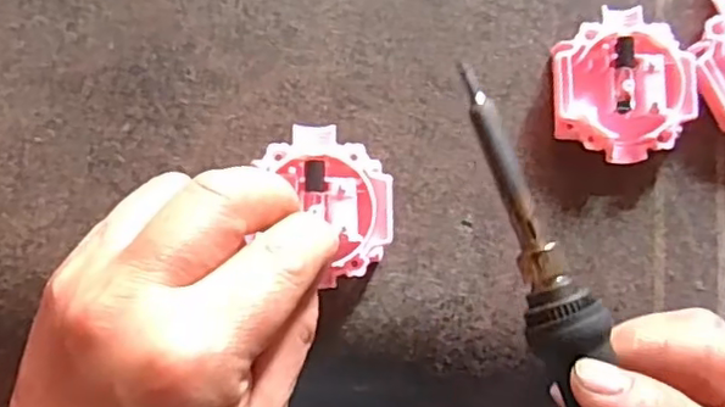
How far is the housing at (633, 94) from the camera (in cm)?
27.2
